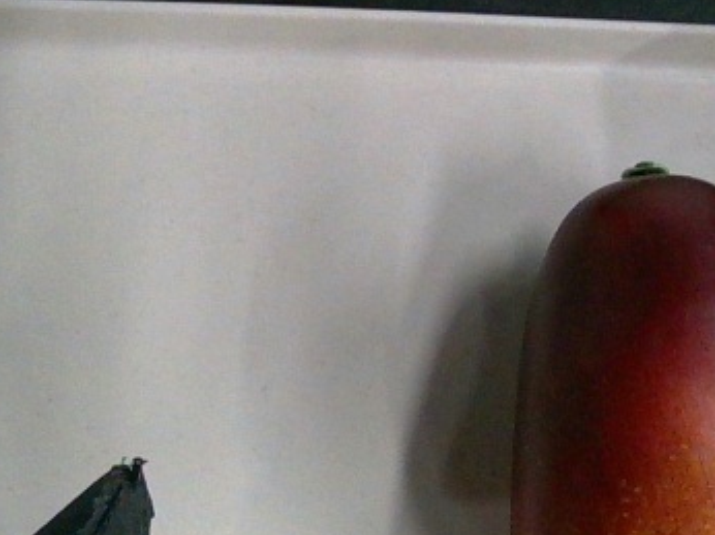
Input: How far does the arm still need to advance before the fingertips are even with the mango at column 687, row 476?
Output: Still 20mm.
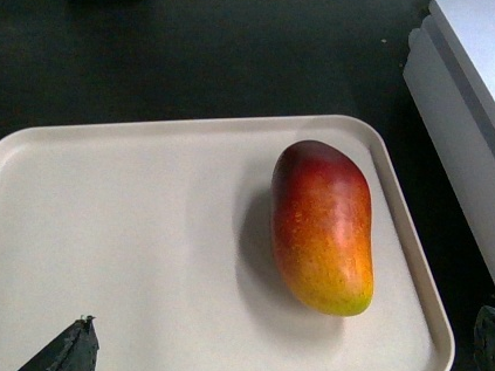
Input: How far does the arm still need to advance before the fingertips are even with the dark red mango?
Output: Still 147mm.
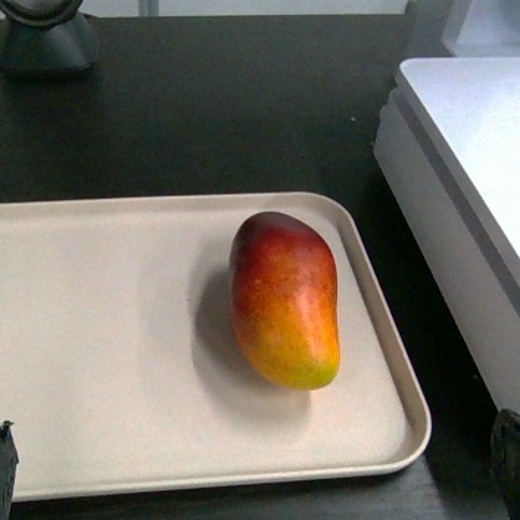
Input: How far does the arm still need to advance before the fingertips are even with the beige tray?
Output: Still 208mm.
